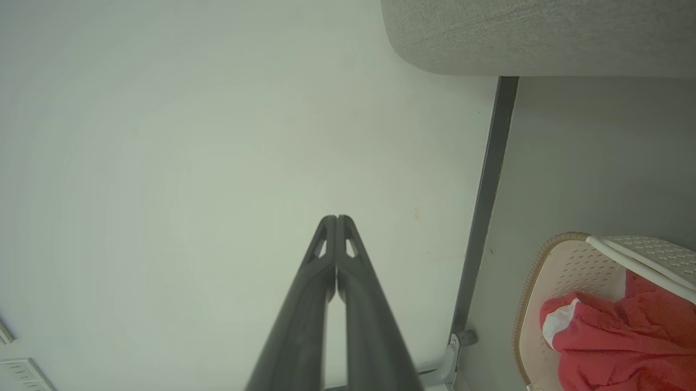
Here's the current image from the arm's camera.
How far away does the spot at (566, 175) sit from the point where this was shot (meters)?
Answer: approx. 0.481 m
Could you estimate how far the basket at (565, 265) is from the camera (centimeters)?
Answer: approx. 39.3 cm
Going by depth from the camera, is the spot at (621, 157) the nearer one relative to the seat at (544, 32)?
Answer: no
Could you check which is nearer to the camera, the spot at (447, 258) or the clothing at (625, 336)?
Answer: the clothing at (625, 336)
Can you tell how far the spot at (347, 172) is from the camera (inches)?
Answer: approx. 23.4 in
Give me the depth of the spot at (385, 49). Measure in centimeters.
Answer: approx. 49.0 cm
